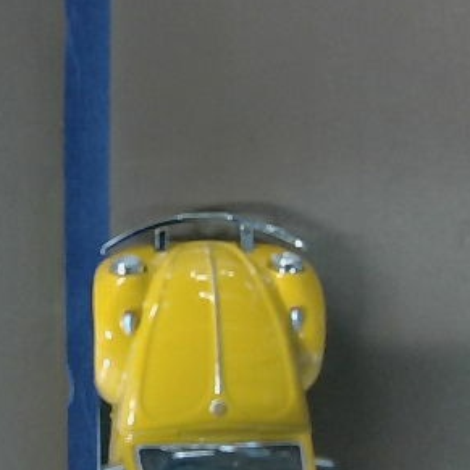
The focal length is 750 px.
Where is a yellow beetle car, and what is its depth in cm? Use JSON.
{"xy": [209, 314], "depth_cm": 14.5}
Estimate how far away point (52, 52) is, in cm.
16.8
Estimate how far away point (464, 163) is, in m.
0.175
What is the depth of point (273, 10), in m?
0.170
